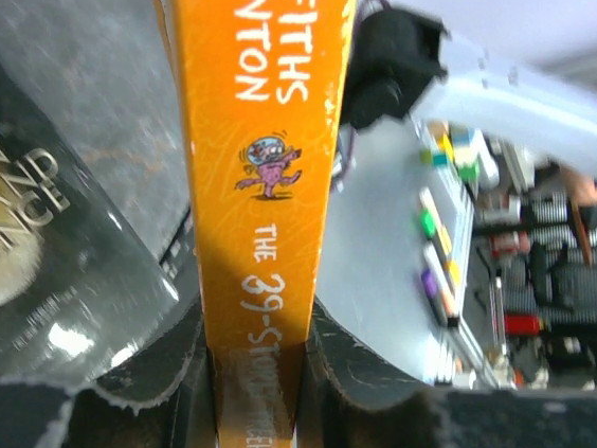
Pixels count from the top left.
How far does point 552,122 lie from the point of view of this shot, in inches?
15.5
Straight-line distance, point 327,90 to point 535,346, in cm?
449.8
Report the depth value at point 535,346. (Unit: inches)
156.1
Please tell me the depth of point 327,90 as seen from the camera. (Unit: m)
0.063
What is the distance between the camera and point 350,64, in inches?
15.0
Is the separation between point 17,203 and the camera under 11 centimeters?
No.
